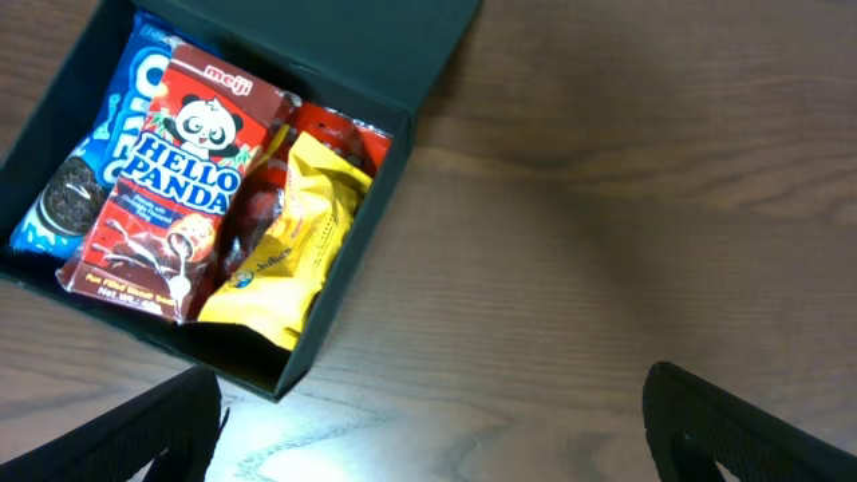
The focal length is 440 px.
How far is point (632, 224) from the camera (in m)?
0.337
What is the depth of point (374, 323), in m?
0.318
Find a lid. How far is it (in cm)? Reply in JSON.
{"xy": [403, 26], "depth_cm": 33.6}
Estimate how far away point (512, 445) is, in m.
0.315
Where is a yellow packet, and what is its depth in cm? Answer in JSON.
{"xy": [263, 300], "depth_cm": 23.9}
